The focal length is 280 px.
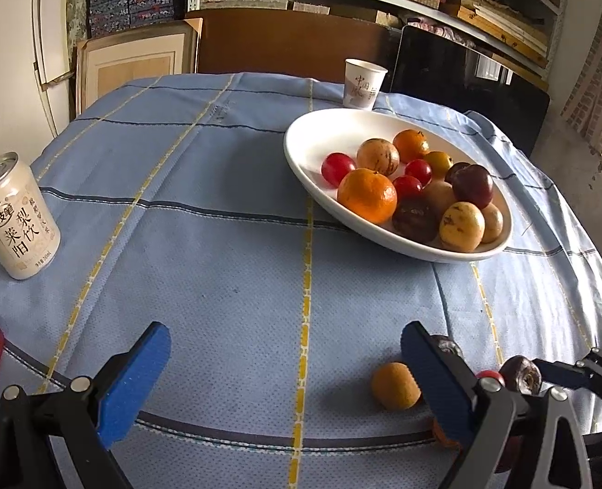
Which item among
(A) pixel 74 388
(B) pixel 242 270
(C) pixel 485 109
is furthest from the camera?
(C) pixel 485 109

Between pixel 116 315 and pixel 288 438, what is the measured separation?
0.131m

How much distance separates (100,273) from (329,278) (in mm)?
169

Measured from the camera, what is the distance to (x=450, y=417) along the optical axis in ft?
0.219

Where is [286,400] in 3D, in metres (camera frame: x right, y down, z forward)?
(-0.007, 0.086, 0.139)

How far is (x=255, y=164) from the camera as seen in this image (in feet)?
0.922

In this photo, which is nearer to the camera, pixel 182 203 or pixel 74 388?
pixel 74 388

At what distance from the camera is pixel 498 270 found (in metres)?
0.233

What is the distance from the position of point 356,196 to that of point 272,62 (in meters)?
1.148

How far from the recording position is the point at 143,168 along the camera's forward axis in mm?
256

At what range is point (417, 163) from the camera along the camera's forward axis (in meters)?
0.270

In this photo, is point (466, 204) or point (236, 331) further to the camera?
point (466, 204)

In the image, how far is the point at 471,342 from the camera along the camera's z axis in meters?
0.176

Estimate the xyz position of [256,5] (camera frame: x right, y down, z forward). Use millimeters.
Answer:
(-175, -1039, 897)

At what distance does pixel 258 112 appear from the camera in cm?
37.9

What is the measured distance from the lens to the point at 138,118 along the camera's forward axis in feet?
1.104

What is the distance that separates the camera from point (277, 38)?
3.214 ft

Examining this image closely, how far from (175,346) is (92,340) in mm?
59

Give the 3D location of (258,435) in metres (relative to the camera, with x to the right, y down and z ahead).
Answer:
(-0.021, 0.100, 0.123)

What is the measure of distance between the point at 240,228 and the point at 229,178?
6.8cm

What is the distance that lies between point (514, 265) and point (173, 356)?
32.3cm

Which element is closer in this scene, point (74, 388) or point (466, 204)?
point (74, 388)

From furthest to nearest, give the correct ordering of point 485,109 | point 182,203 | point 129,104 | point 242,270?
point 485,109
point 129,104
point 182,203
point 242,270
